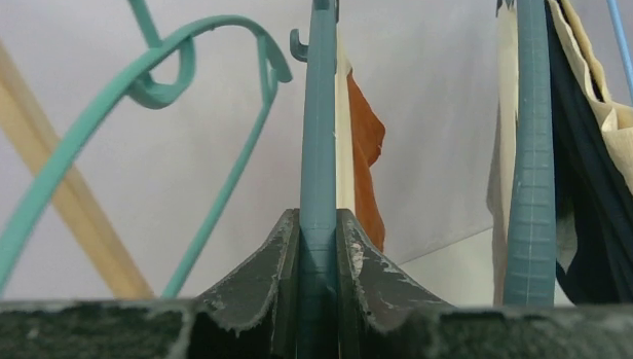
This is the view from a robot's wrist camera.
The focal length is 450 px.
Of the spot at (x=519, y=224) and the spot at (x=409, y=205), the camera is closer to the spot at (x=519, y=224).
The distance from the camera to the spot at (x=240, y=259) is 0.616 metres.
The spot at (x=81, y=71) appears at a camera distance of 0.448 metres.
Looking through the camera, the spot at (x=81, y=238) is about 0.241 metres away.
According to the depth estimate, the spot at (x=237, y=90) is 0.503 metres from the camera.
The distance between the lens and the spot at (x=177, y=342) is 0.034 metres.
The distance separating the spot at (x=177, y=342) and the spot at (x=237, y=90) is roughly 0.489 metres.
